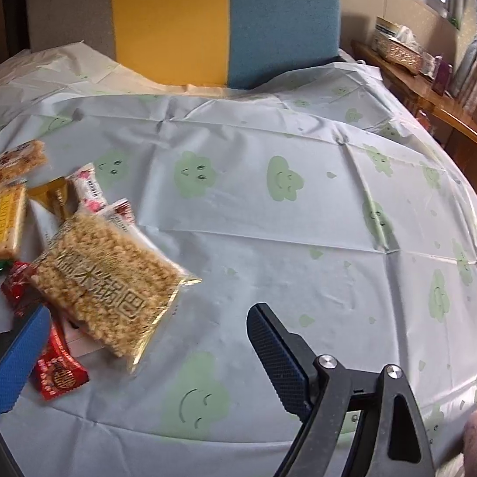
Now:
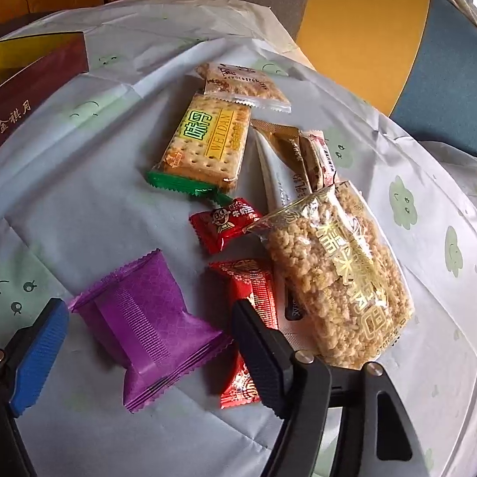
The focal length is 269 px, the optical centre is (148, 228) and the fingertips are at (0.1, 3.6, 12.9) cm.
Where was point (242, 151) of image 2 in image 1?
[19, 223]
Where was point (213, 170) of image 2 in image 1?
[0, 250]
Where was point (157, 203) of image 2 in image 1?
out of view
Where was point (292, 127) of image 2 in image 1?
[59, 178]
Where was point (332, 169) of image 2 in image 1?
[95, 194]
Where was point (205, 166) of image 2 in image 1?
out of view
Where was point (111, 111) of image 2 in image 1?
out of view
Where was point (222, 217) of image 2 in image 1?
[9, 280]
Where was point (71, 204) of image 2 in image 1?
out of view
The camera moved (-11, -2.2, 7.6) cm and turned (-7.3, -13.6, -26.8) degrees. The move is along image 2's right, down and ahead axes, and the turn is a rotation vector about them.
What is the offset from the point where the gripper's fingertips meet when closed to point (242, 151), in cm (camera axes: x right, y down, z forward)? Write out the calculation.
Same point in image 1: (19, 223)
Lens distortion: too large to triangulate
Depth by eye: about 17.0 cm
Right of the camera: about 6.4 cm
Down from the camera: about -5.3 cm
Offset = (right, down, depth) - fingertips = (6.4, -5.3, 17.0) - (0.1, 3.6, 12.9) = (6.3, -8.9, 4.1) cm
Between the fingers? no
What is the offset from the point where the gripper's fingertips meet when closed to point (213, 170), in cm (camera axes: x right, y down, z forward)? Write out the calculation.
Same point in image 1: (0, 250)
Lens distortion: too large to triangulate
Depth by eye: about 16.2 cm
Right of the camera: about 4.1 cm
Down from the camera: about -3.7 cm
Offset = (right, down, depth) - fingertips = (4.1, -3.7, 16.2) - (0.1, 3.6, 12.9) = (4.0, -7.3, 3.3) cm
Between the fingers? no
